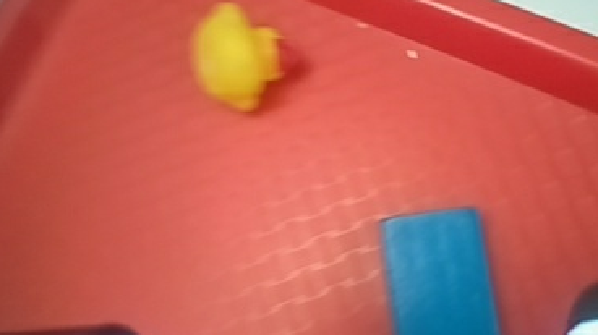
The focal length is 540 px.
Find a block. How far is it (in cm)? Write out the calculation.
Position in the image: (446, 321)
Edges: (394, 329), (498, 315)
Size in the image = √((498 − 394)² + (329 − 315)²) = 105 px
Actual size ≈ 3.0 cm
Depth = focal length × actual size ÷ size in the image = 540 × 3.0 ÷ 105 = 15.4 cm
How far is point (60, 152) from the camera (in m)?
0.195
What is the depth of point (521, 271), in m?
0.165
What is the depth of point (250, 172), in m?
0.183
